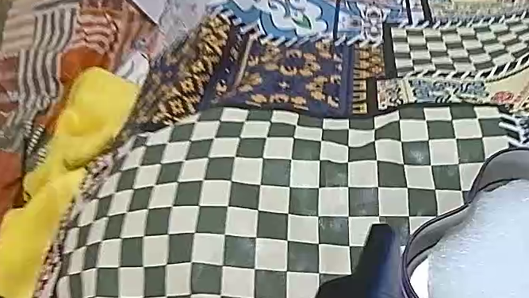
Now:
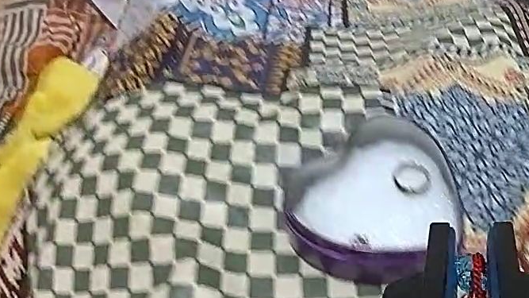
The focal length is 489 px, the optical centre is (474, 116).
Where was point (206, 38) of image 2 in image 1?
[265, 41]
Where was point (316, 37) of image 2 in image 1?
[397, 37]
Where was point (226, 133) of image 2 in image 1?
[309, 176]
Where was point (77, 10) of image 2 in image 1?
[113, 8]
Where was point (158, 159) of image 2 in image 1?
[221, 216]
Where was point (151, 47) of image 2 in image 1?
[198, 57]
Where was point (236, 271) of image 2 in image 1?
out of view
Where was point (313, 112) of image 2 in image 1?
[418, 142]
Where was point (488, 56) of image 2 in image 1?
out of view
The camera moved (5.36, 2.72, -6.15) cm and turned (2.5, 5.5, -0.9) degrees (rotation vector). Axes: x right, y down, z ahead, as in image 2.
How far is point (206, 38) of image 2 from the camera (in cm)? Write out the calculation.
Same point in image 1: (265, 41)
Lens distortion: too large to triangulate
Depth by eye ~ 40.4 cm
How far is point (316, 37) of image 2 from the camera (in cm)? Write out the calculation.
Same point in image 1: (397, 37)
Lens distortion: too large to triangulate
Depth by eye ~ 46.1 cm
